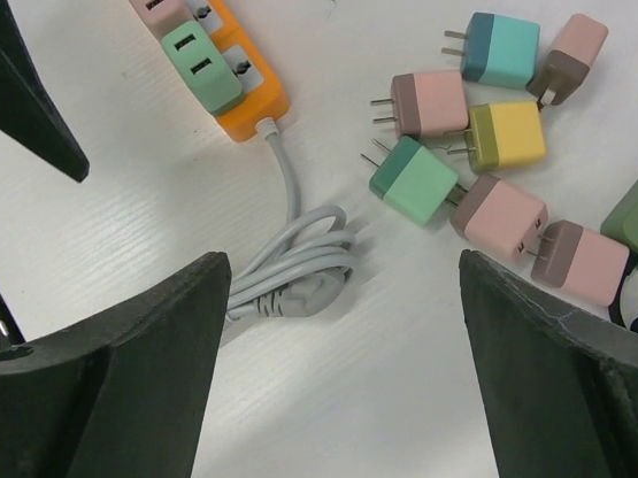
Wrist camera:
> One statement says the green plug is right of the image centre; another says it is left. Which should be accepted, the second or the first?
the second
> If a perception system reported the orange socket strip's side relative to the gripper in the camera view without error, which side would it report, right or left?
left
